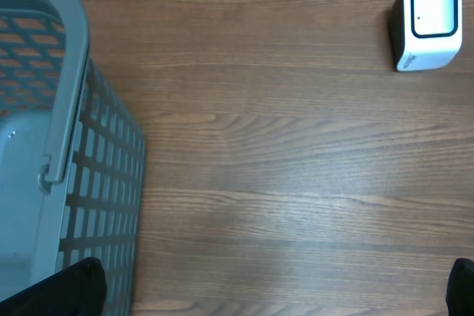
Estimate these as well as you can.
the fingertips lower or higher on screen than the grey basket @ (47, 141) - lower
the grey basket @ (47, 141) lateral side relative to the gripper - left
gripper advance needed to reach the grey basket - 5.3 inches
